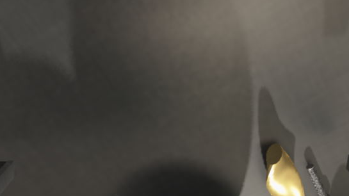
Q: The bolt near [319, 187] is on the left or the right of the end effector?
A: right
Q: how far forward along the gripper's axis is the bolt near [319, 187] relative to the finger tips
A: roughly 0.6 in
